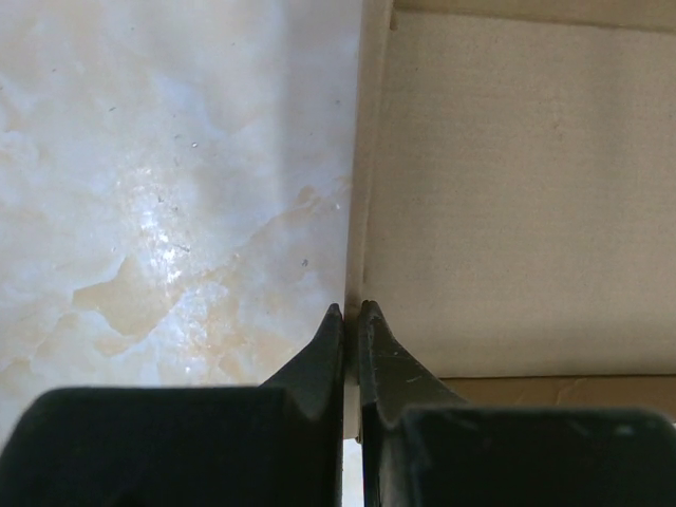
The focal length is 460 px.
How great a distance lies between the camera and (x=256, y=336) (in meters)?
0.183

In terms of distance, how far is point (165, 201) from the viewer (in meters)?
0.166

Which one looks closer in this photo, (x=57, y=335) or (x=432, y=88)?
(x=432, y=88)

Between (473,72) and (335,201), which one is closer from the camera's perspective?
(473,72)

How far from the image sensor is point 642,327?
0.574 ft

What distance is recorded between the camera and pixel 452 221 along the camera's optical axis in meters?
0.157

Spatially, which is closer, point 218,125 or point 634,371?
point 218,125

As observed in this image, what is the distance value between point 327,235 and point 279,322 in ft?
0.134

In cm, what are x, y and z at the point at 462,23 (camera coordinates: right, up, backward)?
(3.8, 7.0, -13.7)

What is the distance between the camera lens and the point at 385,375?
0.088 m

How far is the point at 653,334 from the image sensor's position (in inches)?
6.93

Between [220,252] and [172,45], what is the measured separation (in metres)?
0.072

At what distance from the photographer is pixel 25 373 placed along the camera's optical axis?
0.187m

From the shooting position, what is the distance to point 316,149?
0.161 meters

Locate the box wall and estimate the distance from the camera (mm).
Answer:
(576, 190), 155 mm

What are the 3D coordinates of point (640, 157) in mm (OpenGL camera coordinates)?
(105, 33, -152)

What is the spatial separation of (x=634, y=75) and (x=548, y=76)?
0.029 metres

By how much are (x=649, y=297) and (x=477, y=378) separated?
0.239 feet
